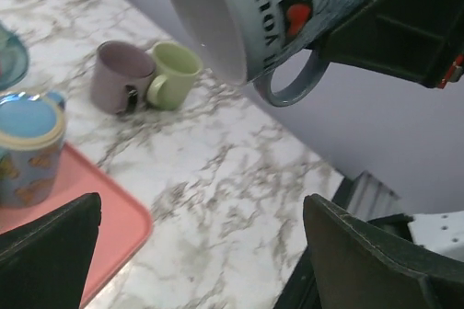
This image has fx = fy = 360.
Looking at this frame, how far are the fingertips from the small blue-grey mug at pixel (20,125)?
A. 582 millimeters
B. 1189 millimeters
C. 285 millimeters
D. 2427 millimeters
C
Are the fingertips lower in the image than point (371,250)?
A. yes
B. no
B
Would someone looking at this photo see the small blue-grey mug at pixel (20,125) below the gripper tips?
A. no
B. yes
A
